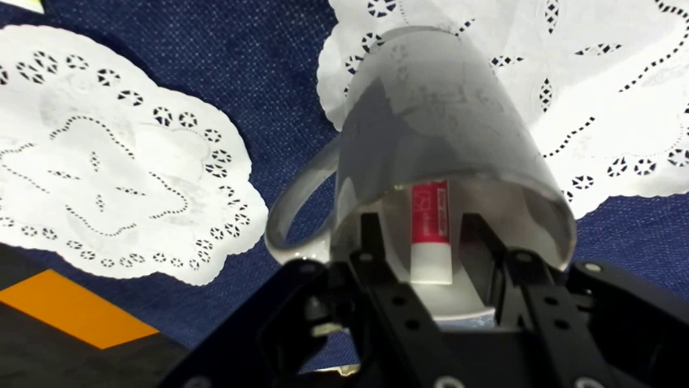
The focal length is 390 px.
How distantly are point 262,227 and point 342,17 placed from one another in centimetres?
17.2

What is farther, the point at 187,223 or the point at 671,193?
the point at 187,223

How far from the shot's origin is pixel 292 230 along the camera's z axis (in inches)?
12.44

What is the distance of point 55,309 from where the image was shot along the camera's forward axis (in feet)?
6.143

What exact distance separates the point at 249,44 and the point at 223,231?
162 mm

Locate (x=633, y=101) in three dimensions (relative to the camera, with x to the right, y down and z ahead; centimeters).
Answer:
(15.7, -5.1, 21.7)

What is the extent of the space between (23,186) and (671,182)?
1.456 ft

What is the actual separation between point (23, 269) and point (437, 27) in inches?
79.83

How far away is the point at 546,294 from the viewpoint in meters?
0.100

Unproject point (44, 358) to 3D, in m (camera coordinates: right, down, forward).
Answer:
(-1.730, 0.936, 2.256)

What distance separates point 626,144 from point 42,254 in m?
0.460

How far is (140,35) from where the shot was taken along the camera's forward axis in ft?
0.684

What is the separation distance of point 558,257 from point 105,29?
0.784ft

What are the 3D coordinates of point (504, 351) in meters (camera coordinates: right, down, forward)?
(0.035, 0.035, 0.089)

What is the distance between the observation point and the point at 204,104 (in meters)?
0.235

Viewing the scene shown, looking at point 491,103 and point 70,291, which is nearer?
point 491,103

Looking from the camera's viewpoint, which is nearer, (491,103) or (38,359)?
(491,103)

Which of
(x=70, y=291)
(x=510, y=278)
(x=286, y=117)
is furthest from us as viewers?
(x=70, y=291)

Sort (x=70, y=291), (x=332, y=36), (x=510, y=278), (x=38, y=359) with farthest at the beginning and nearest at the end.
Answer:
1. (x=38, y=359)
2. (x=70, y=291)
3. (x=332, y=36)
4. (x=510, y=278)

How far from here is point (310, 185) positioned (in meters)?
0.204

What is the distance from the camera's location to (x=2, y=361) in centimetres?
230.4

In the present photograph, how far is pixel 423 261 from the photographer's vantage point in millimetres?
162

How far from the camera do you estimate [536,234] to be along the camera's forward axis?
0.503 feet
